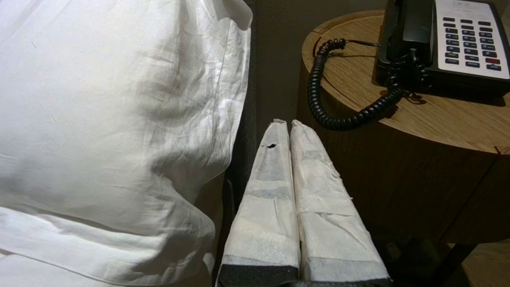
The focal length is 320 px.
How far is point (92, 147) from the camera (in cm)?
25.8
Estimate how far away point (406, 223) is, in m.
0.42
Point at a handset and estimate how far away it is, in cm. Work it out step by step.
Location: (410, 37)
Edge pixels: (397, 19), (432, 22)
Apparent size = sqrt((432 - 397)**2 + (22 - 19)**2) = 35 px
Real size ~ 4.3 cm
Distance from the camera = focal length * real size / apparent size = 320 * 4.3 / 35 = 39.3 cm
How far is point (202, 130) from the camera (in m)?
0.36
